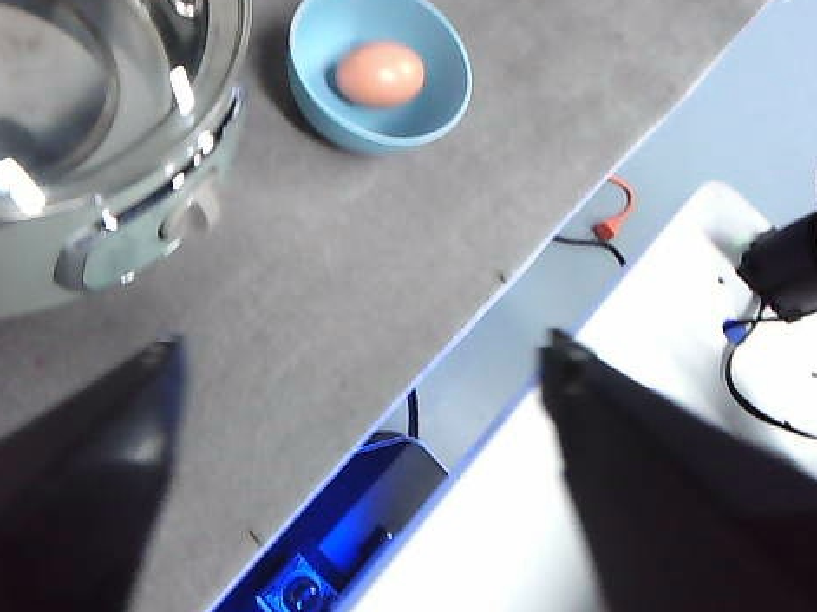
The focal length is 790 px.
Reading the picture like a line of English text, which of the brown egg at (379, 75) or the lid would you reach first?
the lid

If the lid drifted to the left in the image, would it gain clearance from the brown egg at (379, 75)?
yes

